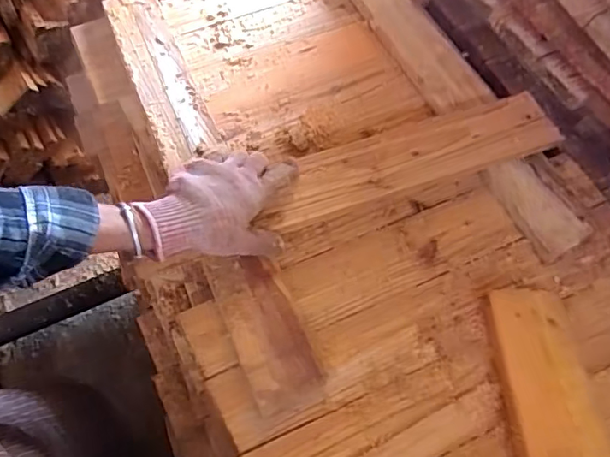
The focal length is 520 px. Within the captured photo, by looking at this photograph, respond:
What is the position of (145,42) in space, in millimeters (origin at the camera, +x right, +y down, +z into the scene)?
(-202, -236, 637)

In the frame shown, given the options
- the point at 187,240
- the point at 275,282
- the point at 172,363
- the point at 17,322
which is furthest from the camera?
the point at 17,322

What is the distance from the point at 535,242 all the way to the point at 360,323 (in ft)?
0.700

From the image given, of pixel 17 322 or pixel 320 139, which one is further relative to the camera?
pixel 17 322

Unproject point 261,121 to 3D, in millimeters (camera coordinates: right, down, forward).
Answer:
(-54, -129, 629)

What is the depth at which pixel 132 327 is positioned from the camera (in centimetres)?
127.8

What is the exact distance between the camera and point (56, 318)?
3.838ft

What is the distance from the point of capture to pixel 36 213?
386 mm

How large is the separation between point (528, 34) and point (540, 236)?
0.815ft

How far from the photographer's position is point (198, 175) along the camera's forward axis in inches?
19.49

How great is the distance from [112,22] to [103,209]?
337 millimetres

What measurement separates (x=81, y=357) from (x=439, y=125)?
1.031m

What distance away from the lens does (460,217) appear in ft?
1.993

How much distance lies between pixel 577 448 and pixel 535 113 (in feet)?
1.167

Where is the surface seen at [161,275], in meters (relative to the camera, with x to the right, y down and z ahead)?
(-0.160, 0.053, 0.565)

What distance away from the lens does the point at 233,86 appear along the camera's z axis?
2.138 ft

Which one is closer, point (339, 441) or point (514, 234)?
point (339, 441)

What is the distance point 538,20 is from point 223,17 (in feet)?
1.257

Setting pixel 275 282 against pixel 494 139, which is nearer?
pixel 275 282

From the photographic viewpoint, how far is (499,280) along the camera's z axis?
1.888ft

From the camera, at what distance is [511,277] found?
0.578 metres

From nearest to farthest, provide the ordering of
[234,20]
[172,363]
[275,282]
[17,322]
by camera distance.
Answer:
[275,282], [172,363], [234,20], [17,322]

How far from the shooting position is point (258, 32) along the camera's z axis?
0.699m
